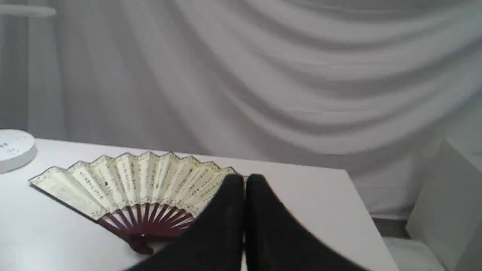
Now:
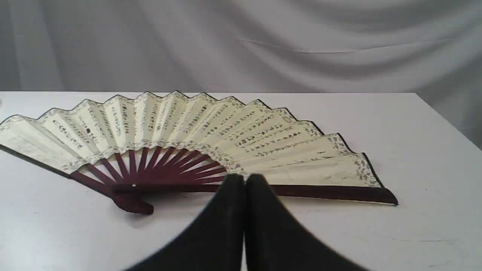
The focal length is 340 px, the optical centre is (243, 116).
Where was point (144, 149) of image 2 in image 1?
[146, 204]
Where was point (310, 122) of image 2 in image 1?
hidden
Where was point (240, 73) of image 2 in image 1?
[222, 121]
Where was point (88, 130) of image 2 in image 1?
[106, 183]
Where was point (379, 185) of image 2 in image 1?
hidden
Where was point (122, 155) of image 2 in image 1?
[131, 207]
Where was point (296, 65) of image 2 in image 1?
[271, 119]
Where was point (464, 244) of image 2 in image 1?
out of view
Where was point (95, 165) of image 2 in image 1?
[112, 213]
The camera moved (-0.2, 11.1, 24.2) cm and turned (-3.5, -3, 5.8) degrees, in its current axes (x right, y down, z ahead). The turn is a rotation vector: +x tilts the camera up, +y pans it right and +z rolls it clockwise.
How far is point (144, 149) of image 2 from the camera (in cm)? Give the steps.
Match in image 1: (146, 204)
Lens distortion: small
Without the rotation = (146, 204) rotated by (3.5, 3, -5.8) degrees = (174, 189)
Parallax in y = 189 − 149 = 40 px
Pixels from centre = 189 − 116 = 73 px
Depth = (focal length × move down − pixels from centre × move ahead) / parallax = (340 × 11.1 − 73 × 24.2) / 40 = (3774 − 1766.6) / 40 = 2007.4 / 40 = 50.2 cm
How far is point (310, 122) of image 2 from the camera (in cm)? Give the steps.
Match in image 1: hidden, so can't triangulate
Estimated depth ≈ 58.1 cm
